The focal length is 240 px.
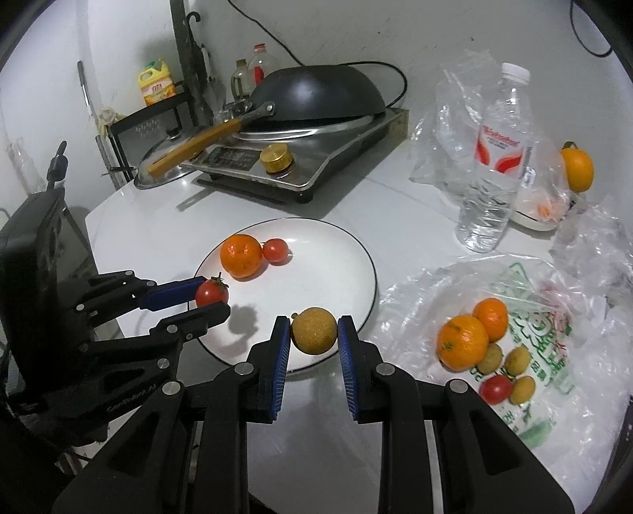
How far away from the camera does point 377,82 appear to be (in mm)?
490

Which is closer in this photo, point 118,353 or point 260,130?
point 118,353

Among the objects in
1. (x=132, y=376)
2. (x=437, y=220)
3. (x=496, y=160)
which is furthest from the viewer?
(x=437, y=220)

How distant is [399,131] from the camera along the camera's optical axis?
1.767ft

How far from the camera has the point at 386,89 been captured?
493 millimetres

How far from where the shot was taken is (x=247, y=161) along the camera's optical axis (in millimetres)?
329

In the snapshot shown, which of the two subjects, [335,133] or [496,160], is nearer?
[496,160]

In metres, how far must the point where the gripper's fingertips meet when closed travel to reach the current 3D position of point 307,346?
0.02

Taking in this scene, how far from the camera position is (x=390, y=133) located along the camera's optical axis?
1.780ft

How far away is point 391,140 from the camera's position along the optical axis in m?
0.53

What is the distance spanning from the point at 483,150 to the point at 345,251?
0.610 feet

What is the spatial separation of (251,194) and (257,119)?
145 mm

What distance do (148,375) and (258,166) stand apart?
290 mm

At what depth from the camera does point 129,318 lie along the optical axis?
0.23 metres

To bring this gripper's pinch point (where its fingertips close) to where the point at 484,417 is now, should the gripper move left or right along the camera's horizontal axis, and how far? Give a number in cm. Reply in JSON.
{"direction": "right", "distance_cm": 5.1}

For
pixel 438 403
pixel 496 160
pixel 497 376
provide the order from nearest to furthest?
1. pixel 438 403
2. pixel 497 376
3. pixel 496 160

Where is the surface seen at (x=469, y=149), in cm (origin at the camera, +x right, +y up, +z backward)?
(20.4, 14.1, -24.7)

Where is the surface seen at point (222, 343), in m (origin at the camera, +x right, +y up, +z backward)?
(-0.080, -0.076, -0.197)

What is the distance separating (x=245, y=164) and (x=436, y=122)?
0.29 meters

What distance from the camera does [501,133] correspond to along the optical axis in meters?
0.16

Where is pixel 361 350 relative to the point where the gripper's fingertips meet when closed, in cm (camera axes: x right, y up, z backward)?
(1.9, -0.1, 3.6)

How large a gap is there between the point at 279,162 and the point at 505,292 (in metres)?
0.29

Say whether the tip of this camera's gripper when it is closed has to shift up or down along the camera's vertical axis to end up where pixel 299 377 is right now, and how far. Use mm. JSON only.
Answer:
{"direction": "down", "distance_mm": 61}

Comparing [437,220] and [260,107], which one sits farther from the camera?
[260,107]

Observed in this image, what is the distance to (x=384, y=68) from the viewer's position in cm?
45.3

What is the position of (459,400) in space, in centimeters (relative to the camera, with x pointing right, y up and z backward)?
(4.6, -4.5, -5.7)

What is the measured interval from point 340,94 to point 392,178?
0.18m
